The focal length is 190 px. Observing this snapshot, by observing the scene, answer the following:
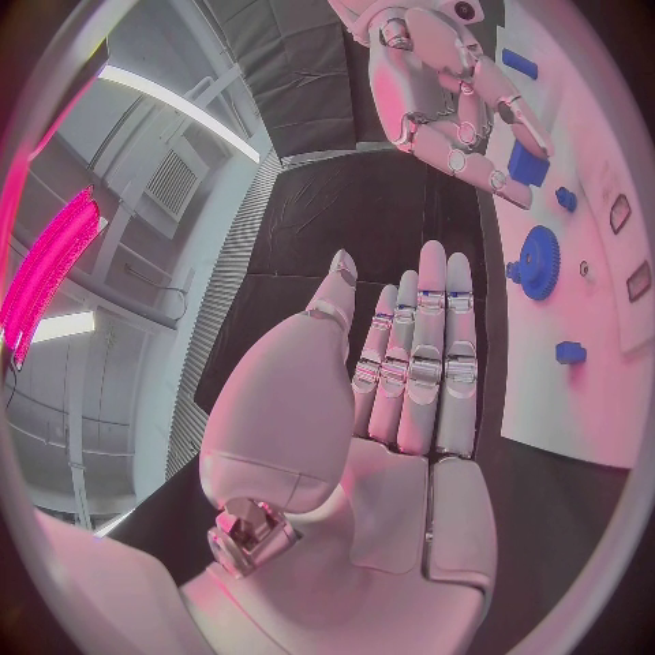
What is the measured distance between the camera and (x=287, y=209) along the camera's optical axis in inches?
43.52

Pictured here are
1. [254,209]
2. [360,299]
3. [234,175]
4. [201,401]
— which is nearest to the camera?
[360,299]

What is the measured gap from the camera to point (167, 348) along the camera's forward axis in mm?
1402

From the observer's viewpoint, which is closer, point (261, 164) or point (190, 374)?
point (190, 374)

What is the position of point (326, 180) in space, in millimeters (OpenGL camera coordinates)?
(-25, 747, -1018)

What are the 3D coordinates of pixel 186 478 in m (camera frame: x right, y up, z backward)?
(-0.680, -0.561, -0.603)

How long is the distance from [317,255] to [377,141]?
0.787 meters

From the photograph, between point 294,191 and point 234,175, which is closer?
point 294,191

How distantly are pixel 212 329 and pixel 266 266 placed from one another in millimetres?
605

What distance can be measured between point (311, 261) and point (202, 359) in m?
1.016

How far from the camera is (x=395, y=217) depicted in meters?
0.782

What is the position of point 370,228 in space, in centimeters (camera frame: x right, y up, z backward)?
(19.0, 38.7, -82.2)

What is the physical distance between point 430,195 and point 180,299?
217.6 centimetres

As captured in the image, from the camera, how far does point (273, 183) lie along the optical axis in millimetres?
1257

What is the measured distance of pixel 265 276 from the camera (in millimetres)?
1047

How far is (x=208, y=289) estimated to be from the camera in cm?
135.9

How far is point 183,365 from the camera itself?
4.199 feet

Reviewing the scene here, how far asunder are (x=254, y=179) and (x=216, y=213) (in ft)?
1.782

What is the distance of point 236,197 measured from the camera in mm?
1573

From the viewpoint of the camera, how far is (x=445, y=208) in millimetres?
690

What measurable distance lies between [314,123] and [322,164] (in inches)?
9.35

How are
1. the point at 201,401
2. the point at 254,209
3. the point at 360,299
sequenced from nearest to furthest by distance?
the point at 360,299 < the point at 201,401 < the point at 254,209

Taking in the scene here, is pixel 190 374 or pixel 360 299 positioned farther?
pixel 190 374
